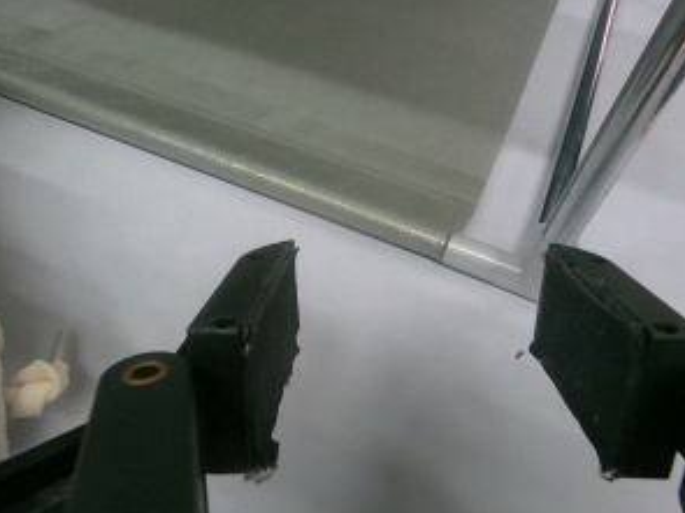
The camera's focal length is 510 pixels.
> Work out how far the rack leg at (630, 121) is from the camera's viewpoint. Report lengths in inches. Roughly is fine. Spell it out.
Four inches
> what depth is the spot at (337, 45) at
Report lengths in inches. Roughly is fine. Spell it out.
Ten inches
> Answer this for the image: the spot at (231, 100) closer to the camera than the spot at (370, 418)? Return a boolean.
False
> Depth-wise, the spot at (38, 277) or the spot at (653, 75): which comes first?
The spot at (653, 75)
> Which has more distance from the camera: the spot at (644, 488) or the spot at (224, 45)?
The spot at (224, 45)
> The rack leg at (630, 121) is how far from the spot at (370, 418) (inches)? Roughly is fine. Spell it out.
Four inches
